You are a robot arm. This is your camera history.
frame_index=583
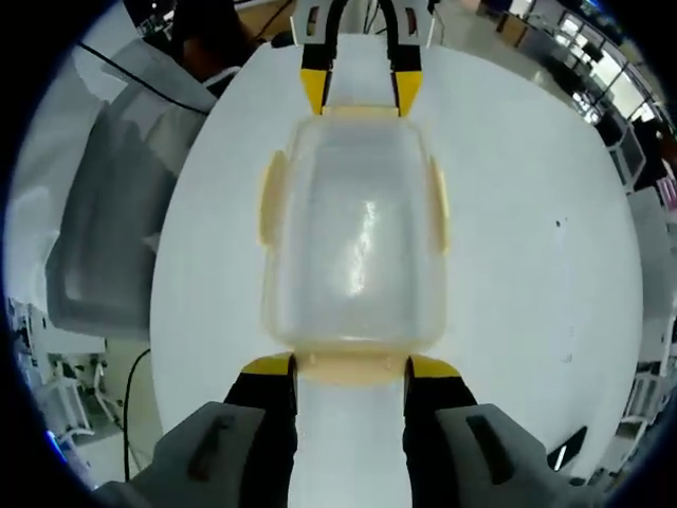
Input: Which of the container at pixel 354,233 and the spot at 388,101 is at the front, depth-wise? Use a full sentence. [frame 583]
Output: The container at pixel 354,233 and the spot at 388,101 differ in depth, and the closer of them is the container at pixel 354,233.
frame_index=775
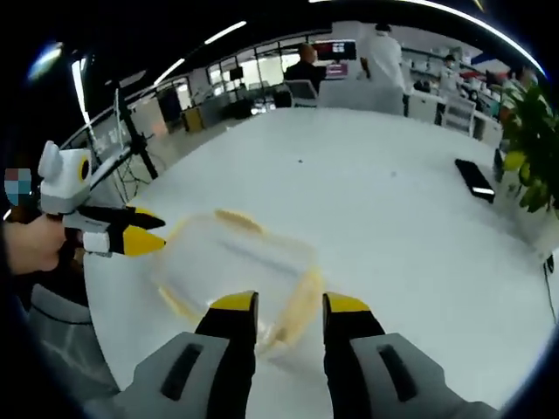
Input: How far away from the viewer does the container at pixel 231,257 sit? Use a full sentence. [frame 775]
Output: From where the picture was taken, the container at pixel 231,257 is about 0.25 m away.
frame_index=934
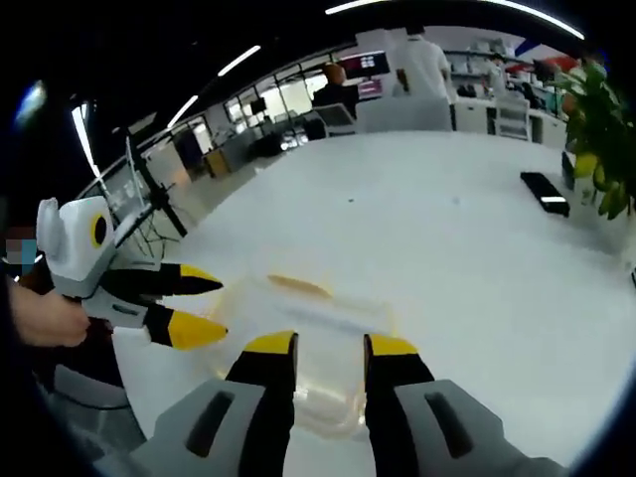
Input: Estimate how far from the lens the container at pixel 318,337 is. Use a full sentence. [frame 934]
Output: As far as I can tell, the container at pixel 318,337 is 0.22 m from the camera.
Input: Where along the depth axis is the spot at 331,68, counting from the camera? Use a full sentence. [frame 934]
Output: As far as I can tell, the spot at 331,68 is 1.60 m from the camera.
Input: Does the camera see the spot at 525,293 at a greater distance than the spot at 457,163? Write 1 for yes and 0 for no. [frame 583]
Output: 0
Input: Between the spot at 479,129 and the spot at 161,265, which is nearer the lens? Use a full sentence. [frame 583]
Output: The spot at 161,265 and the spot at 479,129 differ in depth, and the closer of them is the spot at 161,265.
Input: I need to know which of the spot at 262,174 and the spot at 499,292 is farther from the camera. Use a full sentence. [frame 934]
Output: Ranking the spot at 262,174 and the spot at 499,292 by depth, the farther comes out as the spot at 262,174.
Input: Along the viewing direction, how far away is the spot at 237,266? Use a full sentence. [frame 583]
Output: Along the camera's viewing axis, the spot at 237,266 is 0.22 m out.
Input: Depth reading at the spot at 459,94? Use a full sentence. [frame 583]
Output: Relative to the camera, the spot at 459,94 sits at a depth of 0.28 m.
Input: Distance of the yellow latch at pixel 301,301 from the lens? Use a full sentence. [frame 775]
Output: From the lens, the yellow latch at pixel 301,301 is about 0.18 m away.
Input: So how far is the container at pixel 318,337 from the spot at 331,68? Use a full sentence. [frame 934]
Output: The straight-line distance between the container at pixel 318,337 and the spot at 331,68 is 2.34 m.
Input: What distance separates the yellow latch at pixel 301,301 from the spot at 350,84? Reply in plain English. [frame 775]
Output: Straight-line distance, the yellow latch at pixel 301,301 to the spot at 350,84: 0.97 m.
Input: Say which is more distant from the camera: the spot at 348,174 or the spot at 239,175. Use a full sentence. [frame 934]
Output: Between the spot at 348,174 and the spot at 239,175, the object deeper in the scene is the spot at 239,175.
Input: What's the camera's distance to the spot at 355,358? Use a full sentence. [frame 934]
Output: The distance between the lens and the spot at 355,358 is 0.19 m.
